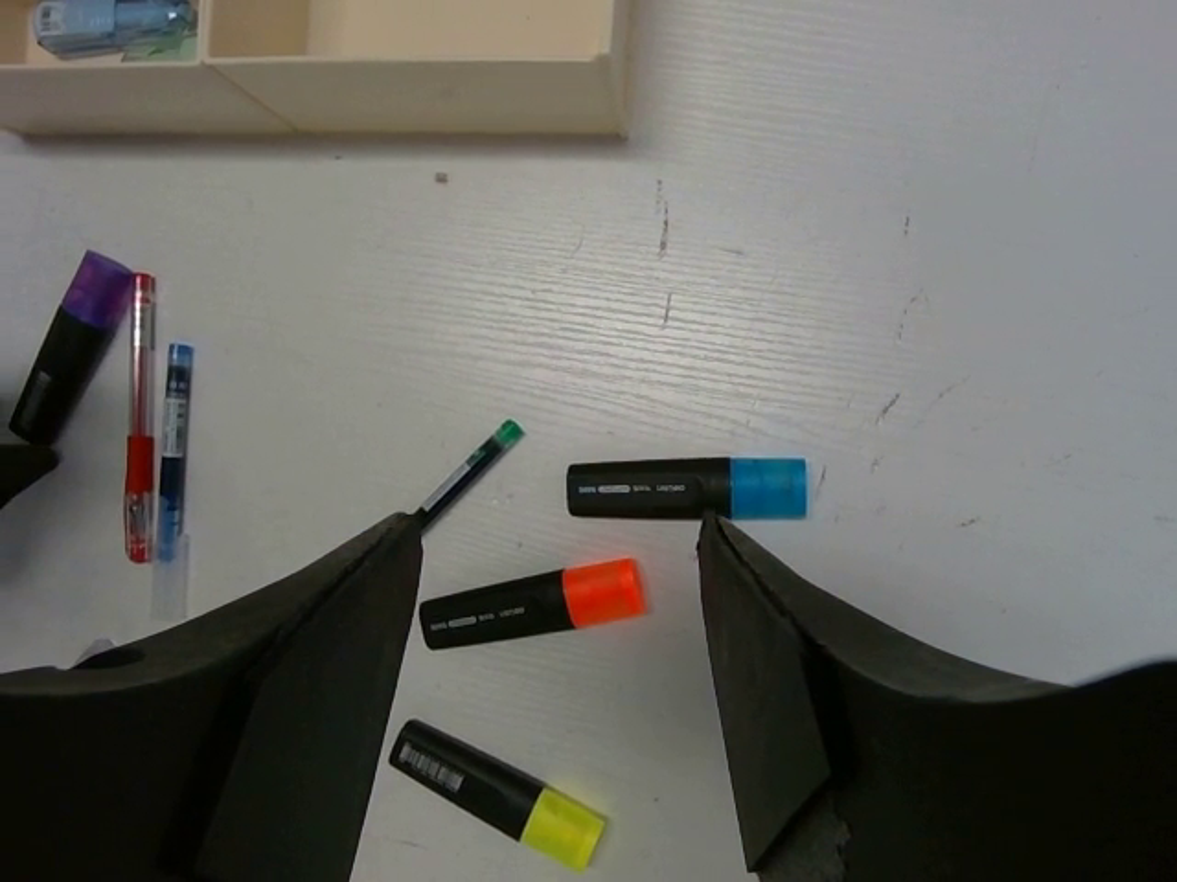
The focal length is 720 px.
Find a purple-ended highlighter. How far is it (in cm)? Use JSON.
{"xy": [96, 302], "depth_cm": 36.2}
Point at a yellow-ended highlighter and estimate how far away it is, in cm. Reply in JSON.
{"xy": [501, 794], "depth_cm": 32.8}
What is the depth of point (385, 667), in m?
0.125
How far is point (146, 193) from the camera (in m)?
0.373
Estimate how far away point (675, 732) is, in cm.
33.0
